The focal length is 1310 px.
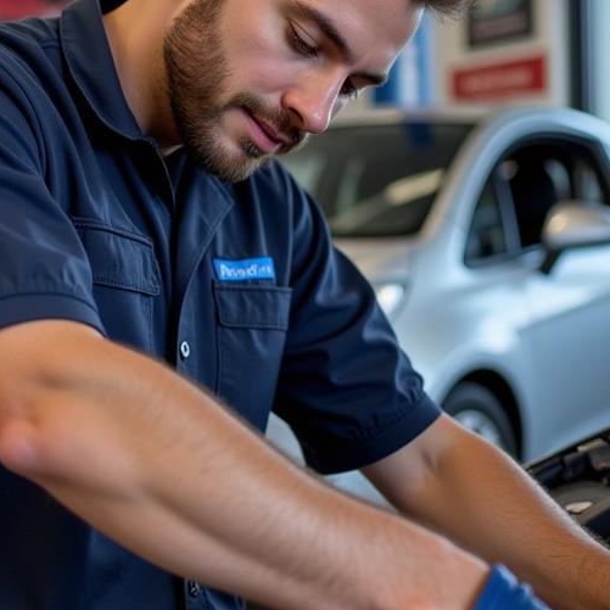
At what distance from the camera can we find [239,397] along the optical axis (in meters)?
1.40

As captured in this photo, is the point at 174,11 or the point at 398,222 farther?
the point at 398,222

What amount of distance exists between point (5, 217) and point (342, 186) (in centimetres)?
290

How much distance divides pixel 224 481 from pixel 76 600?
361 millimetres

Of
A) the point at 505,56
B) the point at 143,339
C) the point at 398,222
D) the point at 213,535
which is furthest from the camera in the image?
the point at 505,56

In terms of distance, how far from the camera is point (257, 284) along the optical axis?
141 centimetres

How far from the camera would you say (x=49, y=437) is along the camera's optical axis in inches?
33.5

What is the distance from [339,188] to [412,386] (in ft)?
7.86

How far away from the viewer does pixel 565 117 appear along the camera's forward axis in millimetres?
4254

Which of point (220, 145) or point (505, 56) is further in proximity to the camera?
point (505, 56)

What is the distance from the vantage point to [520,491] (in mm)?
1369

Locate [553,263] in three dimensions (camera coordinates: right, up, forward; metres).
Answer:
(0.72, 0.12, 3.80)

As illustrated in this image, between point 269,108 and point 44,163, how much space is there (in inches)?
9.9

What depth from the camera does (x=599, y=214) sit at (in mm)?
3796

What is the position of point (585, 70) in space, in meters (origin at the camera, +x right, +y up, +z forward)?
(1.74, 1.46, 8.13)

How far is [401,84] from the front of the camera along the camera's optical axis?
5.69 m

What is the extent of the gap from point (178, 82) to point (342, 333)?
359 millimetres

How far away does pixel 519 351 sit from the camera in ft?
11.9

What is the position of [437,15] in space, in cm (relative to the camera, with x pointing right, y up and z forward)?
(15, 32, 143)

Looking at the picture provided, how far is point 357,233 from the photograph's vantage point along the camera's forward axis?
11.9 ft

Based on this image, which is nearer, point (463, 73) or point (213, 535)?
point (213, 535)

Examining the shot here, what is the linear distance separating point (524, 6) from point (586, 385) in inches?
193

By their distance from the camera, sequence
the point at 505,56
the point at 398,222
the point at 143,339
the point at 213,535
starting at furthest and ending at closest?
the point at 505,56
the point at 398,222
the point at 143,339
the point at 213,535
